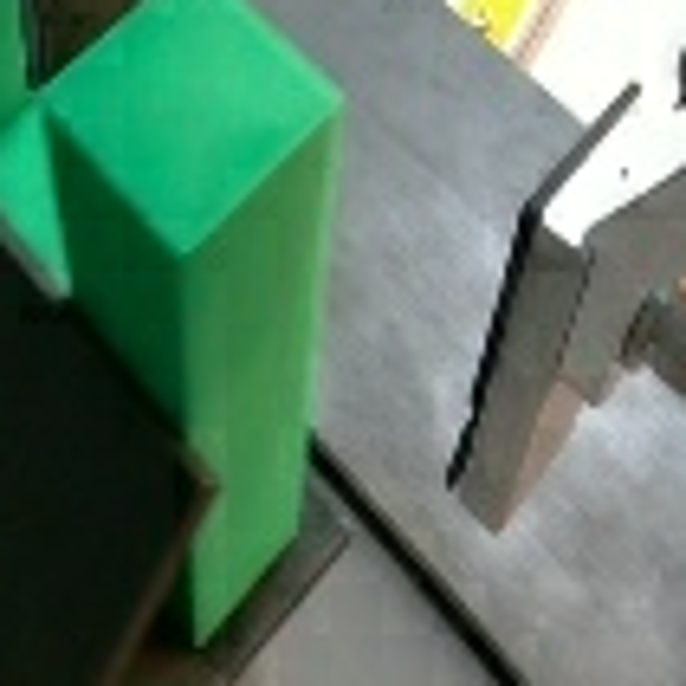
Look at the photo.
Pixel (605,501) sits 16 inches from the camera.
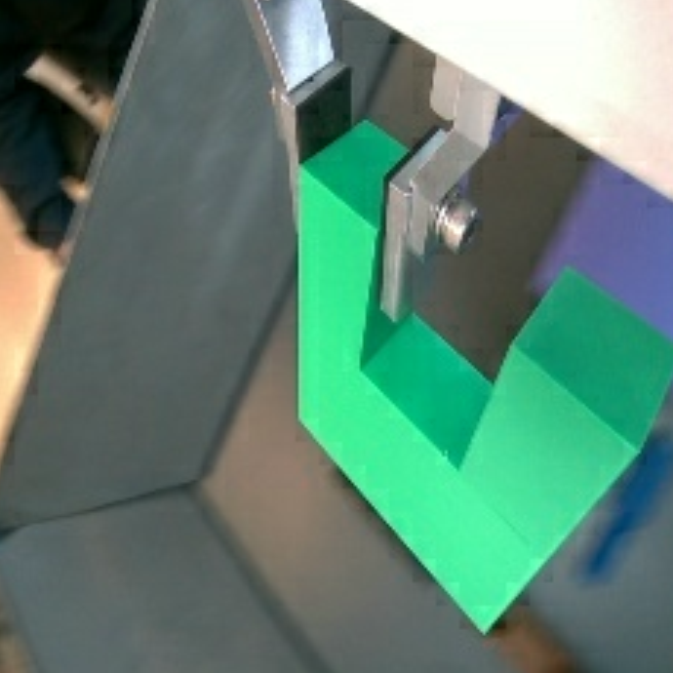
Pixel (250,232) sits 19 inches from the camera.
